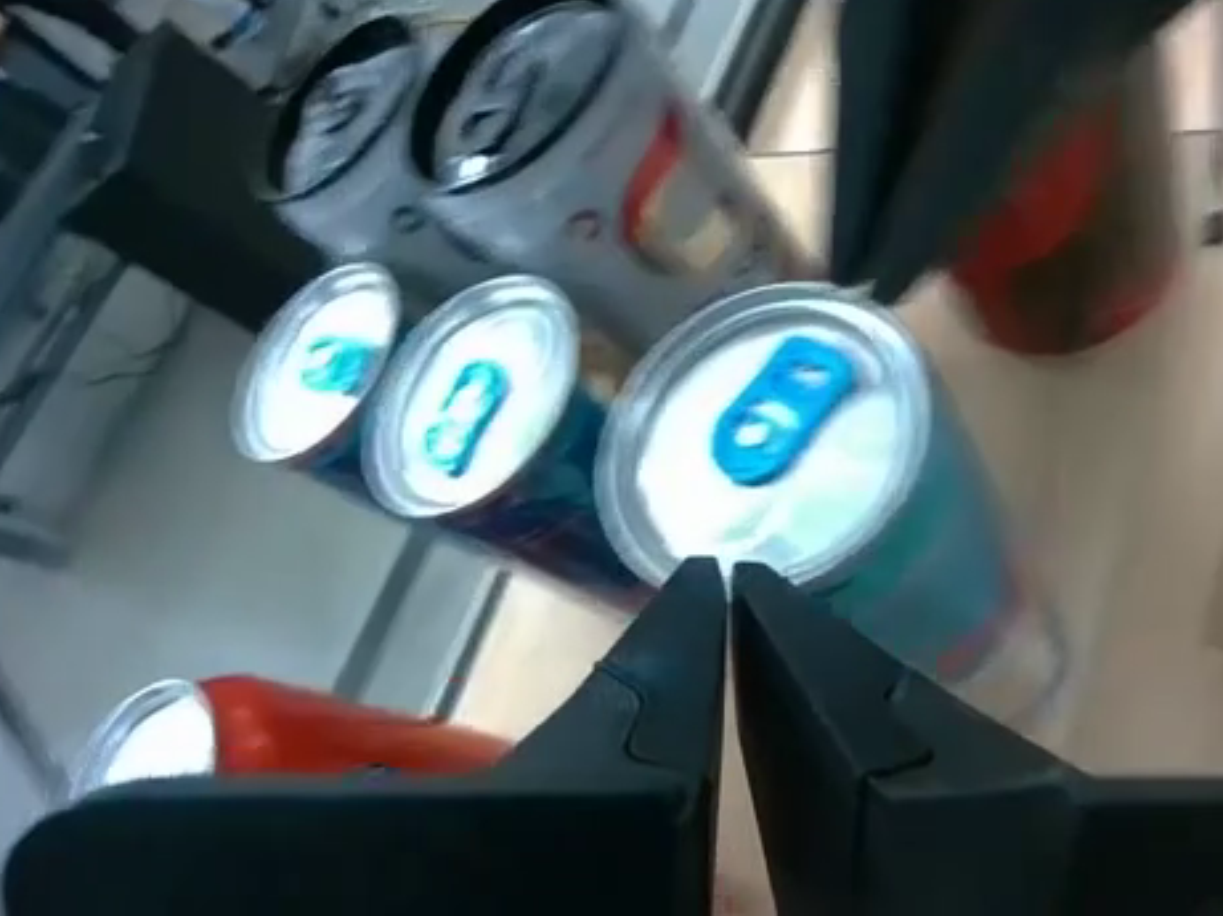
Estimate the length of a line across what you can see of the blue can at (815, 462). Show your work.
Real size ≈ 6.9 cm
Opposite edges: (623, 388), (1004, 535)
Size in pixels = sqrt((1004 - 623)^2 + (535 - 388)^2) = 408 px
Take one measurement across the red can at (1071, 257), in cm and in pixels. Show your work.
Real size ≈ 6.3 cm
Opposite edges: (997, 341), (1168, 148)
Size in pixels = sqrt((1168 - 997)^2 + (341 - 148)^2) = 258 px
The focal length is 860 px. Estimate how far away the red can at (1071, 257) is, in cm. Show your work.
Depth = focal length * real size / size in pixels = 860 * 6.3 / 258 = 21.0 cm
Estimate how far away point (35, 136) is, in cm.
237.0
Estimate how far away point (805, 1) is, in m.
0.44
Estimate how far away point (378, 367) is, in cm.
18.7
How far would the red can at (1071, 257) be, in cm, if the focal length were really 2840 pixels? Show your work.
Depth = focal length * real size / size in pixels = 2840 * 6.3 / 258 = 69.3 cm
